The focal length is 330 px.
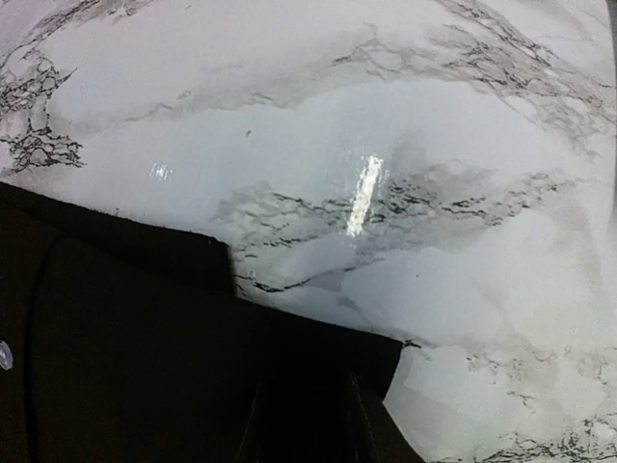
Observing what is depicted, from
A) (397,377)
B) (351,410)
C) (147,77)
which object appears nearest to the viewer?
(351,410)

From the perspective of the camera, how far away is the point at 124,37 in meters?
0.128

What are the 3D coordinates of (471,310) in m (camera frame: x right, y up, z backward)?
(0.056, -0.026, -0.096)

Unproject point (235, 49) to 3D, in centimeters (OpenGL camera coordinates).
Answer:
(-2.6, 7.1, -11.7)

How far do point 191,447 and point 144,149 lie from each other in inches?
4.29

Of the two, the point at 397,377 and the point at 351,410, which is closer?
the point at 351,410

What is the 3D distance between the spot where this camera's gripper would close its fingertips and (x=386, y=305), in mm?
38

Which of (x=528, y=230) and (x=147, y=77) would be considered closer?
(x=528, y=230)

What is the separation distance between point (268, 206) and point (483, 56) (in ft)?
0.331

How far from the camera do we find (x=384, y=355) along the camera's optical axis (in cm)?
9.4

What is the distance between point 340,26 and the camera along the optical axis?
0.112 meters

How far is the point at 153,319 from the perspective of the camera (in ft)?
0.308

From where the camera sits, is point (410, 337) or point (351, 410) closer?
point (351, 410)

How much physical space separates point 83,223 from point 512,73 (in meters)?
0.178

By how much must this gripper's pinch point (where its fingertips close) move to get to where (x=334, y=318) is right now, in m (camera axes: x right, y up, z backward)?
(0.009, 0.024, -0.008)

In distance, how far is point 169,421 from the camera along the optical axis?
0.089 metres

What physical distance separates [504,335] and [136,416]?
0.414 ft

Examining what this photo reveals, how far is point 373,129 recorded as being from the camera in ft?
0.349

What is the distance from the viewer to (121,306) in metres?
0.095

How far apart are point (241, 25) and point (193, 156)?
0.196 ft

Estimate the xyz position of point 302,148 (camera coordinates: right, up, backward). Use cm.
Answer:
(0.1, 2.7, -10.9)

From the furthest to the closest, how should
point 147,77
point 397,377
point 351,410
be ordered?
point 147,77 → point 397,377 → point 351,410

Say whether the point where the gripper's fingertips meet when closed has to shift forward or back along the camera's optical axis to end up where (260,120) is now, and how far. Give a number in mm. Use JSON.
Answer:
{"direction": "forward", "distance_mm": 19}

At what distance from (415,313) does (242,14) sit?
5.23 inches

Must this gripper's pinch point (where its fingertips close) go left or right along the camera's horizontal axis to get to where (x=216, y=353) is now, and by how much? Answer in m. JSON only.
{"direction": "left", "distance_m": 0.026}

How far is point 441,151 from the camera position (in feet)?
0.336

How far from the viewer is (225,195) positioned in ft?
0.364
